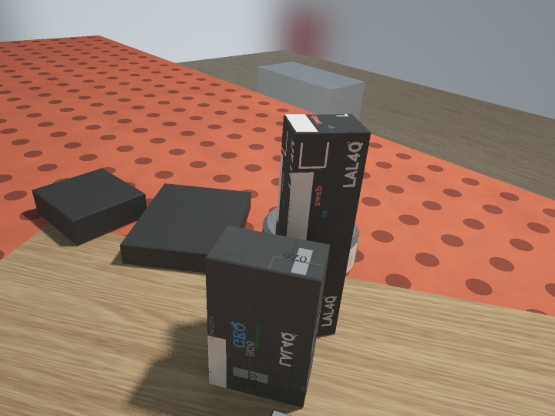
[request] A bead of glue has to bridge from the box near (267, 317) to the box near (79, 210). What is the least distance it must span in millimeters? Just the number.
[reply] 178
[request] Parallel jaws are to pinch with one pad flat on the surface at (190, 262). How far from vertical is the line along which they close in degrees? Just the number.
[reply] 90
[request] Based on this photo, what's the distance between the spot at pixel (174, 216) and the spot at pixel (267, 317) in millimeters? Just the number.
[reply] 198
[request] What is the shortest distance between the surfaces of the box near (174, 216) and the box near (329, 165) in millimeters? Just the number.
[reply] 52
